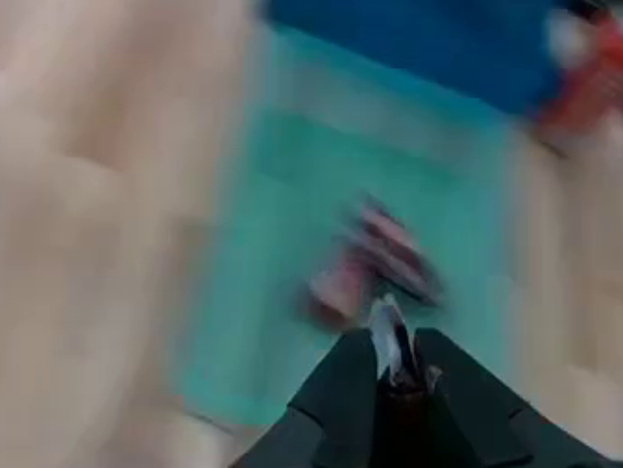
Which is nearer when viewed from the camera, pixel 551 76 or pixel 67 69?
pixel 67 69

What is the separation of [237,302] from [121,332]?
0.071 m

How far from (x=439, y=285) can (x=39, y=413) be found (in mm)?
253

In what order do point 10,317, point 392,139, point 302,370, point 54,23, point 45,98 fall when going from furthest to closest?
point 392,139
point 54,23
point 45,98
point 302,370
point 10,317

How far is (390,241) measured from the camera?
1.261ft

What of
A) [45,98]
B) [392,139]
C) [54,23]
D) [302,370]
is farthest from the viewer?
[392,139]

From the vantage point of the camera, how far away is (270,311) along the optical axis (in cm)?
38.1

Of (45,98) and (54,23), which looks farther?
(54,23)

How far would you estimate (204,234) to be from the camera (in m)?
0.393

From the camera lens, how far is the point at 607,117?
49.8cm

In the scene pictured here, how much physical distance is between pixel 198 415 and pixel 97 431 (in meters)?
0.054

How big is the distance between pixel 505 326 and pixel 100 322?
10.96 inches

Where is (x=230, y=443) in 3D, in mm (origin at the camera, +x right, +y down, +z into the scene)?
(-46, 118, 335)

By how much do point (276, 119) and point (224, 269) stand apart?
0.134m

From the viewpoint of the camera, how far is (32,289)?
1.122 feet

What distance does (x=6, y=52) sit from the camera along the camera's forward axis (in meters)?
0.411

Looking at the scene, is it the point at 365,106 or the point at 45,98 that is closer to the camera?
the point at 45,98

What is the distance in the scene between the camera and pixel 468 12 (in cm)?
60.2

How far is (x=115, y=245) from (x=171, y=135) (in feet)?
0.305

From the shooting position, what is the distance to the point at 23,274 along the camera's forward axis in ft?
1.131

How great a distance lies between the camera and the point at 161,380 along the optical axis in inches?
13.40

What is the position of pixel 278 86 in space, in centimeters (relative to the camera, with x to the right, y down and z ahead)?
(-2.5, -11.5, 47.5)

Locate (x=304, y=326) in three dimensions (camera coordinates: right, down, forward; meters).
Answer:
(-0.004, 0.059, 0.383)
